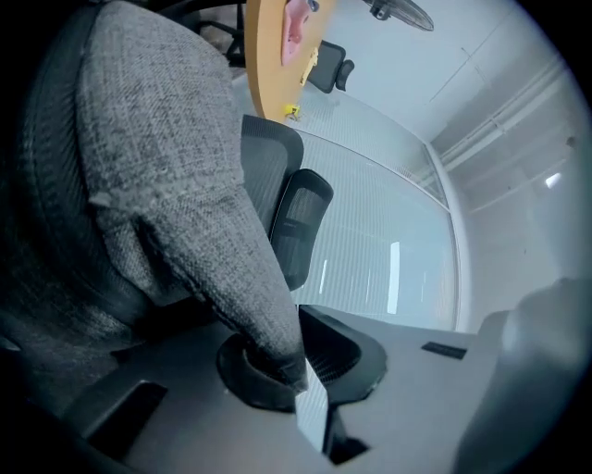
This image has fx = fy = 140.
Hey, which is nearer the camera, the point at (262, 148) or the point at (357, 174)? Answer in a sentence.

The point at (262, 148) is closer to the camera.

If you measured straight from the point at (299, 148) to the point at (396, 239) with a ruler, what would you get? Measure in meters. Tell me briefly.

Around 0.706 metres.

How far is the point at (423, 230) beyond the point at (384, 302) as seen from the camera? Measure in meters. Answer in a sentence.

That's about 0.198 metres.

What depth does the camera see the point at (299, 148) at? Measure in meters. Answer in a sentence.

The depth is 0.337 metres.

